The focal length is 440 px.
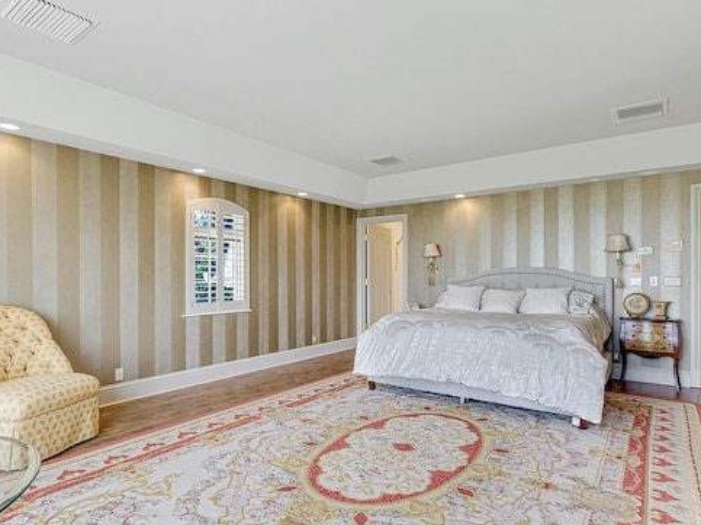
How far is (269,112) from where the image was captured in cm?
431

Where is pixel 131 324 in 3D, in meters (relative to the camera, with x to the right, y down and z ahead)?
(-2.28, 0.65, 4.56)

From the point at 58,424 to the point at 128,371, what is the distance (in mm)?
1481

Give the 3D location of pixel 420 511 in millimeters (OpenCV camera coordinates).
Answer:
(368, 1312, 2258)

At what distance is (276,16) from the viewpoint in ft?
8.93

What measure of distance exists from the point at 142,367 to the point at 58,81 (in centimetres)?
279

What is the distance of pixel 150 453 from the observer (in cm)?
304

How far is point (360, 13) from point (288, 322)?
4474mm

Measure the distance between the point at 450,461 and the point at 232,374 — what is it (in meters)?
3.40

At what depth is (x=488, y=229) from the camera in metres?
6.36

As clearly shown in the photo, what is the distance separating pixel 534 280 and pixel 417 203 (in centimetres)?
222

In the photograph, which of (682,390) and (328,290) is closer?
(682,390)

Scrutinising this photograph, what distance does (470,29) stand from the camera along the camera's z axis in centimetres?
286

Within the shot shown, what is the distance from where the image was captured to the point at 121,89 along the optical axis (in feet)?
12.5

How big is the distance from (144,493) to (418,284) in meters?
5.20

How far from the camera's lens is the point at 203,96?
3.95 m

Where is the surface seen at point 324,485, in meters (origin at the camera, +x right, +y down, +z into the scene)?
(-0.15, 1.32, 2.55)

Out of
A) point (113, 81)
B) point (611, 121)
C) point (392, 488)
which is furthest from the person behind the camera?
point (611, 121)

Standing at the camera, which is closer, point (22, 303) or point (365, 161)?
point (22, 303)

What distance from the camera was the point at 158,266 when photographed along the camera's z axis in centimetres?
483

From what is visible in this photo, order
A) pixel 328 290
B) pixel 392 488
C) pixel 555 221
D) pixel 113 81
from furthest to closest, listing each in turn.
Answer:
pixel 328 290 → pixel 555 221 → pixel 113 81 → pixel 392 488

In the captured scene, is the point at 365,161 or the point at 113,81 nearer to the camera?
the point at 113,81

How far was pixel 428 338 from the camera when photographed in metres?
4.31
